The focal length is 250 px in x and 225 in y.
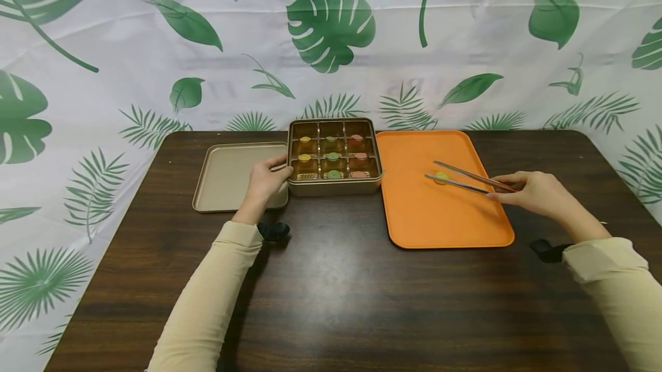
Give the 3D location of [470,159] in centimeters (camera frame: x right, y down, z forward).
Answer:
(30.8, -6.5, 53.4)

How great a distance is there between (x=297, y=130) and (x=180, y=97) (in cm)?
26.4

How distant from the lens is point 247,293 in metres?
0.40

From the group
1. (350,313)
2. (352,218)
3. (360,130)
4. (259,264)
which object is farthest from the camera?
(360,130)

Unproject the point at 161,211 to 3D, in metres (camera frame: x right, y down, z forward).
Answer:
(-0.322, 0.052, 0.479)

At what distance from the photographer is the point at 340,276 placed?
40.8 centimetres

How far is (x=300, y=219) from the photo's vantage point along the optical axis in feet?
1.53

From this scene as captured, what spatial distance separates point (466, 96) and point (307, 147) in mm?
363

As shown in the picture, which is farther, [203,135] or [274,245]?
[203,135]

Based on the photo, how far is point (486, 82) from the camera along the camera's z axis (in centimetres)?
49.9

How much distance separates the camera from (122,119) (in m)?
0.49

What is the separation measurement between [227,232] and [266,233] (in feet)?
0.20

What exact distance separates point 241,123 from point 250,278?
0.39m

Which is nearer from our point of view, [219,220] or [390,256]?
[390,256]

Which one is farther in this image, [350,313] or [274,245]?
[274,245]

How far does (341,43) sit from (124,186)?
0.54 m

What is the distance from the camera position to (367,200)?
494 millimetres

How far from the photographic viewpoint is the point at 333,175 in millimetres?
510

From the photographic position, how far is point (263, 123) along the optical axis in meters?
0.59

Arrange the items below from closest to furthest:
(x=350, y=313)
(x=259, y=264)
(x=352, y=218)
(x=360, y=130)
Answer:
(x=350, y=313) < (x=259, y=264) < (x=352, y=218) < (x=360, y=130)

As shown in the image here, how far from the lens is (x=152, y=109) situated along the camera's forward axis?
537mm

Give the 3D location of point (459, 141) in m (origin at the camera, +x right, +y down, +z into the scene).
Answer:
(0.298, -0.113, 0.559)

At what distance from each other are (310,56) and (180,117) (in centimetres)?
34.8
